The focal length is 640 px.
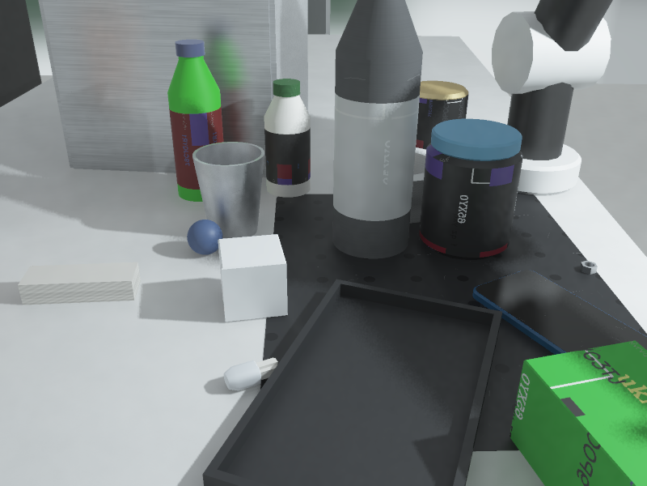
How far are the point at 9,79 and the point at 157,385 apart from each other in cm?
202.0

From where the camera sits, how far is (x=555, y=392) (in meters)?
0.350

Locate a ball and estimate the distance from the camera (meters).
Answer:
[204,236], 0.594 meters

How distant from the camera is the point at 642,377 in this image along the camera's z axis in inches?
14.26

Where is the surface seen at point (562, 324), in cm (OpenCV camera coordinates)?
(18.8, 6.4, 50.1)

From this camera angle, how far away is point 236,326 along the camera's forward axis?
1.675 ft

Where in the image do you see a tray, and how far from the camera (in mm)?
(368,396), 433 mm

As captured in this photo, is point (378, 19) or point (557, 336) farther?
point (378, 19)

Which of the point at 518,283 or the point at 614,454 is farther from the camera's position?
the point at 518,283

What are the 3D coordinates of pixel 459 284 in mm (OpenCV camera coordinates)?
(121, 37, 568)

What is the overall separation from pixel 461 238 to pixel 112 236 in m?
0.348

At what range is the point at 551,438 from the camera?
14.04 inches

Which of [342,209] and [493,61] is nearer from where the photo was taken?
[342,209]

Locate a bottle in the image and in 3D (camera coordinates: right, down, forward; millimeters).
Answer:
(192, 113), at (-139, -137, 677)

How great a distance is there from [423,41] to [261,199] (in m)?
1.032

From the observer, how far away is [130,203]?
0.719 metres

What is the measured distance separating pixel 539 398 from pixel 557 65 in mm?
445

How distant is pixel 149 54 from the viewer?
736 mm

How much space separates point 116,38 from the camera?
73.1cm

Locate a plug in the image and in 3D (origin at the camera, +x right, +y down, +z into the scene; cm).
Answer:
(249, 373), at (-5.1, 9.0, 43.8)

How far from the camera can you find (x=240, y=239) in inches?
20.98
